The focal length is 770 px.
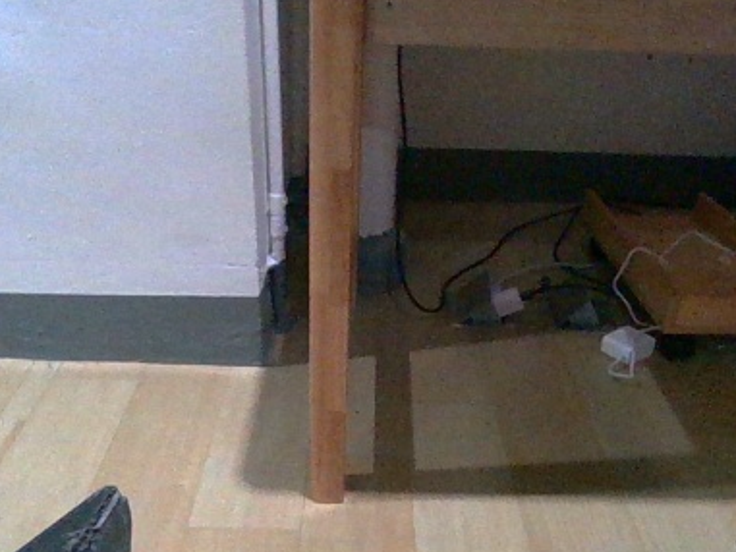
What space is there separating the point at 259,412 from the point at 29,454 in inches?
11.13

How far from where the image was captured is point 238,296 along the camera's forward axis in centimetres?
114.3

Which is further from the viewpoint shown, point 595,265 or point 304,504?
point 595,265

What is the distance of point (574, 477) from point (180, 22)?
735 mm

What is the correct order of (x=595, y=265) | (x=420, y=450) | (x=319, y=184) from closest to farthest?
(x=319, y=184) < (x=420, y=450) < (x=595, y=265)

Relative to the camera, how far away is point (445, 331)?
1.20m

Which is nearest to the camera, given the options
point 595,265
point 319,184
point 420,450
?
point 319,184

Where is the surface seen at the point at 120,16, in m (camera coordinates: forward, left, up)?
(0.984, 0.304, 0.317)

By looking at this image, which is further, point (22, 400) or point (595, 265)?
point (595, 265)

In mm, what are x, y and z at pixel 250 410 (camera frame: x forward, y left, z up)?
(999, 154, -176)

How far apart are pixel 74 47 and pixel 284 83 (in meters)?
0.27

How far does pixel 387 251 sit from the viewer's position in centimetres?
128.5

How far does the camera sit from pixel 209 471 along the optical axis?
34.78 inches

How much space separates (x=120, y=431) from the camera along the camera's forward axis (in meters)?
0.95

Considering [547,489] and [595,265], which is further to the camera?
[595,265]

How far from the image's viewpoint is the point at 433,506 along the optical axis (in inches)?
32.92

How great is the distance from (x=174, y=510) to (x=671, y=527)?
54.3 centimetres

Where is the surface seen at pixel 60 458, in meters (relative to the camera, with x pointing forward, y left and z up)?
(0.899, 0.367, -0.218)

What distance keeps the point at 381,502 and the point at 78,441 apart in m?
0.39

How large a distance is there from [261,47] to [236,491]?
54.8cm

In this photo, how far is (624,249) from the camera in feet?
4.21

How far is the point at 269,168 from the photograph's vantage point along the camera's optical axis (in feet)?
3.51

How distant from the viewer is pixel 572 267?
136.8cm
